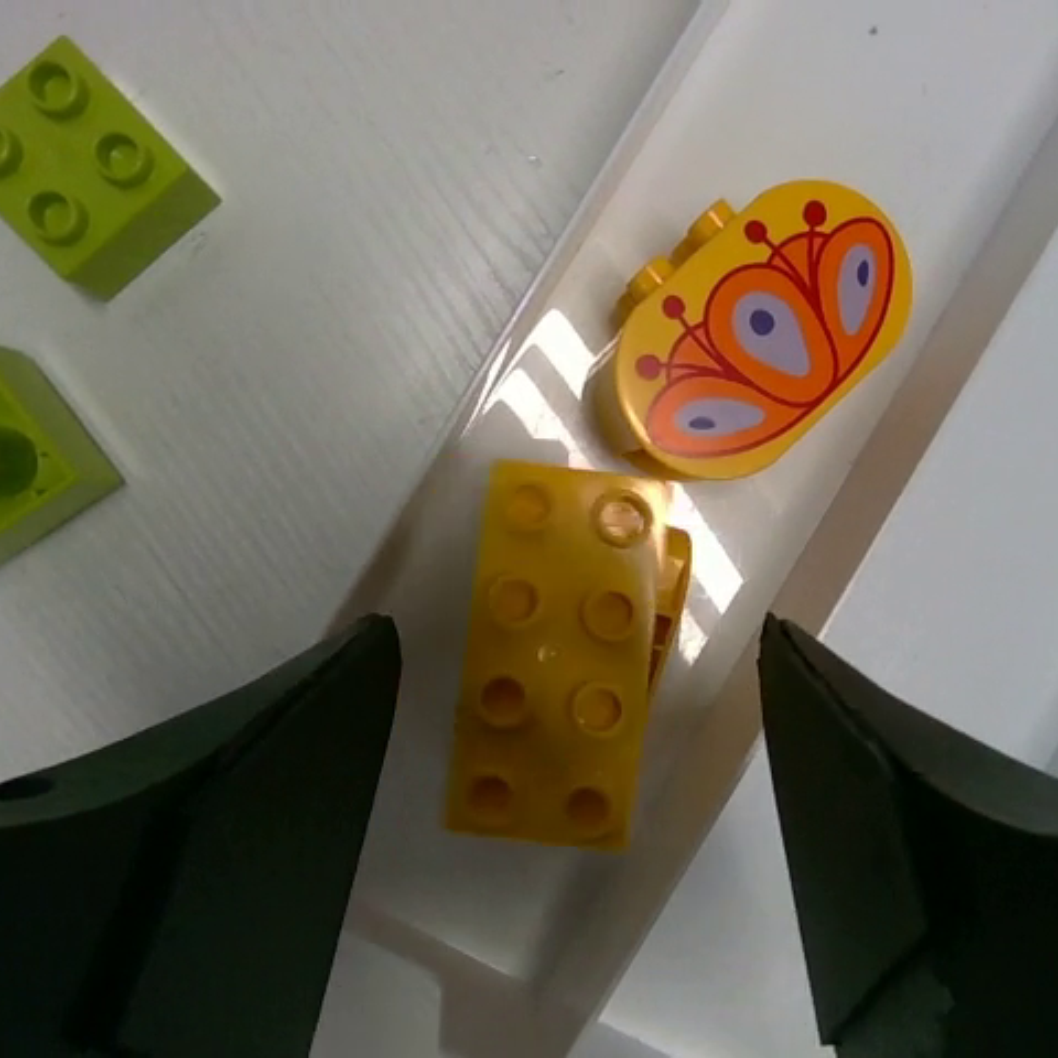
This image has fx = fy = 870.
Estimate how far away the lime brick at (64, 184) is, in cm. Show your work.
Physical span ≈ 3.1 cm
Opposite edges: (15, 231), (139, 115)
Span in pixels = √((139 - 15)² + (231 - 115)²) = 170 px
Depth = focal length · physical span / span in pixels = 870 · 3.1 / 170 = 15.9 cm
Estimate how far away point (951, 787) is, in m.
0.078
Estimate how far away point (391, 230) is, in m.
0.182
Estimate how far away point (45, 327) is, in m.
0.174
